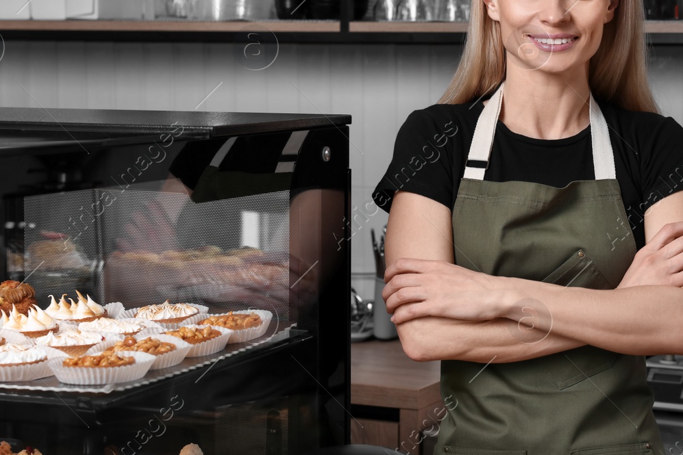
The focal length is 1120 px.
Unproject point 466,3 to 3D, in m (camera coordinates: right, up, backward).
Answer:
(0.28, 0.50, -2.48)

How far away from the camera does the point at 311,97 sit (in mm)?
2937

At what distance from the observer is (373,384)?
2.26 meters

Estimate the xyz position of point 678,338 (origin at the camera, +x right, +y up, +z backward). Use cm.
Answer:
(44, -15, -145)

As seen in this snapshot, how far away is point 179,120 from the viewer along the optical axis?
117 centimetres

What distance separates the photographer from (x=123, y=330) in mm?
1142

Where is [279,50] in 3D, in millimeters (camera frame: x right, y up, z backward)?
(-162, 468, -2936)

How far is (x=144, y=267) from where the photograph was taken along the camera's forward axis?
116cm

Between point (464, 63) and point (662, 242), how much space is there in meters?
0.40

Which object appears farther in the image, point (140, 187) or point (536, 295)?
point (536, 295)

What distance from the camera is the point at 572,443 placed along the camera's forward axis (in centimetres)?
148

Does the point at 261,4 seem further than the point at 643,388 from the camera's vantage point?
Yes

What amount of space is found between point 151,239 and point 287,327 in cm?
21

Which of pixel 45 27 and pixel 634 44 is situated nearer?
pixel 634 44

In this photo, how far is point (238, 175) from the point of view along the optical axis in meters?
1.17

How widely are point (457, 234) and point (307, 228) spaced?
1.12ft

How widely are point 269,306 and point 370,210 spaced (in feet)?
5.51

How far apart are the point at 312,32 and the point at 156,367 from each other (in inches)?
63.0

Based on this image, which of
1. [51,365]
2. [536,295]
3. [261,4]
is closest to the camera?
[51,365]

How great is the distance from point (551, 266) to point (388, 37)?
3.61 feet

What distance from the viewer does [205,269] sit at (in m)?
1.19

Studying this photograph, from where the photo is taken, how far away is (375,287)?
8.89ft

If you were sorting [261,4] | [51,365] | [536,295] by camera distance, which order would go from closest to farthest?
[51,365]
[536,295]
[261,4]
